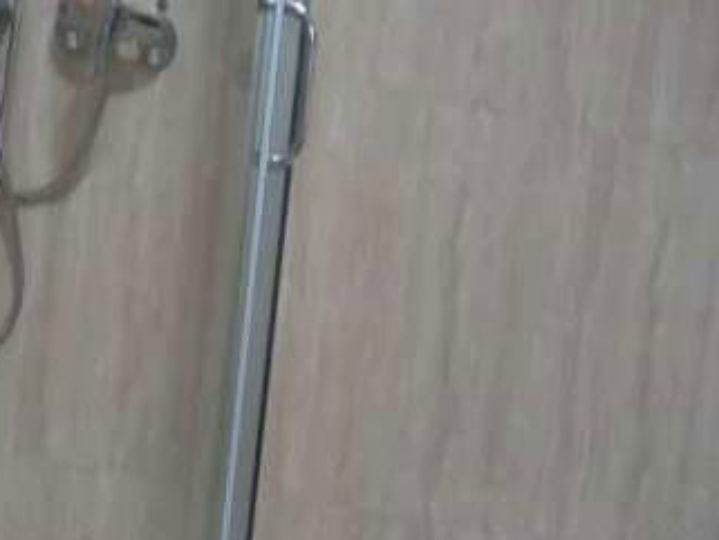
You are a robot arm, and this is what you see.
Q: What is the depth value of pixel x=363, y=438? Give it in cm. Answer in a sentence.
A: From the viewpoint of this photo, pixel x=363, y=438 is 141.3 cm away.
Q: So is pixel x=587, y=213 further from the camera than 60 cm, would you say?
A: Yep
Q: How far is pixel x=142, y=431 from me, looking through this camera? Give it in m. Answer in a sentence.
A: Looking through the camera, pixel x=142, y=431 is about 1.293 m away.
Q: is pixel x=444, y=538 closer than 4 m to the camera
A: Yep
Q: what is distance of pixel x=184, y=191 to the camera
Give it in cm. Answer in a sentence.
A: The z-distance from the camera to pixel x=184, y=191 is 131.6 cm.
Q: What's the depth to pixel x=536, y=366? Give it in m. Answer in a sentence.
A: Pixel x=536, y=366 is at a depth of 1.507 m.
